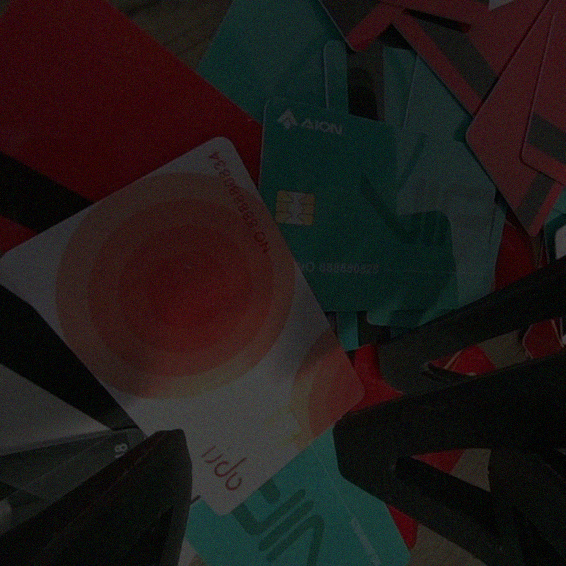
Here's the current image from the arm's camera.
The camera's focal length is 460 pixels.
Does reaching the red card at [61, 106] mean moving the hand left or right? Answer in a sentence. I'd say left.
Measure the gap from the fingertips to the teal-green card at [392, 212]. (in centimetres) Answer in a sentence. It measures 7.2 cm.
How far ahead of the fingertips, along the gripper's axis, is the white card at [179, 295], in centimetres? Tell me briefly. Estimated 2.7 cm.
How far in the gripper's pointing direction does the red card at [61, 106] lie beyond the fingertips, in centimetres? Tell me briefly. Roughly 2.7 cm.
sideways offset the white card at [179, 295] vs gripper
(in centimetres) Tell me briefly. Roughly 3.8 cm to the left.
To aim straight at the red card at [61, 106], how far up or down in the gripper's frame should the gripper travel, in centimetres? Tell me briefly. Roughly 6.6 cm up.
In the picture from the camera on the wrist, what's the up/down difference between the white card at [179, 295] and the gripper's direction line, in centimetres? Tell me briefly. A correction of 2.3 cm up.
